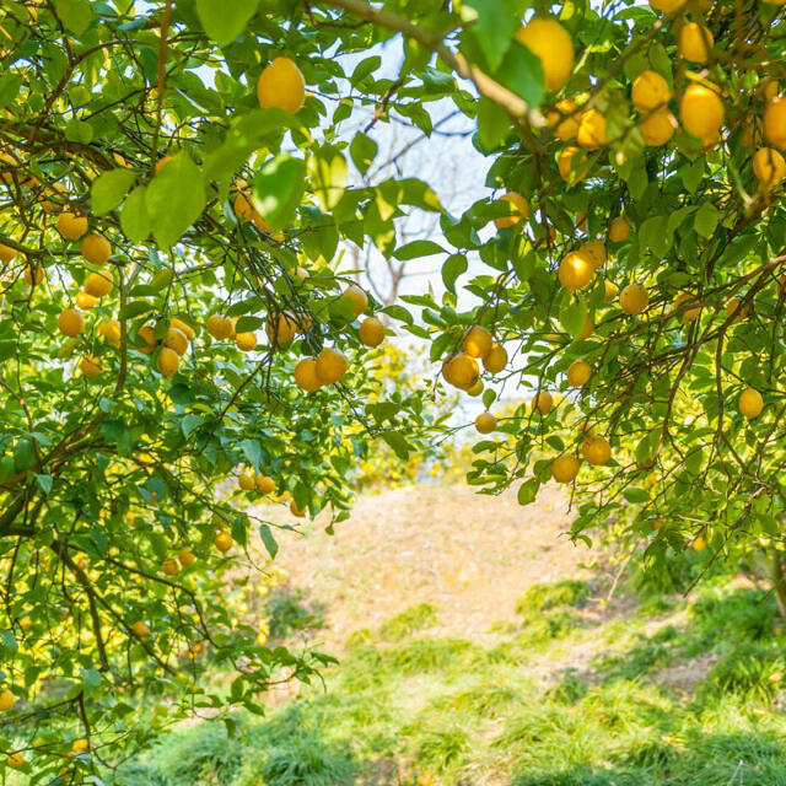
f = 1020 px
The camera sees the green leaf at (175,199) at a depth of 40.8 inches.
The distance from the ripe lemon at (549,48) to the green leaf at (175,199) is 16.1 inches.
The camera sees the ripe lemon at (549,48) at a depth of 40.6 inches.
Along the camera's viewing axis, the point at (353,151) is 48.8 inches out.
The point at (178,168) has a depth from the camera of 40.7 inches.
From where the picture was taken, the point at (133,210) is about 44.1 inches away.
The camera sees the point at (428,14) at a depth of 44.7 inches.
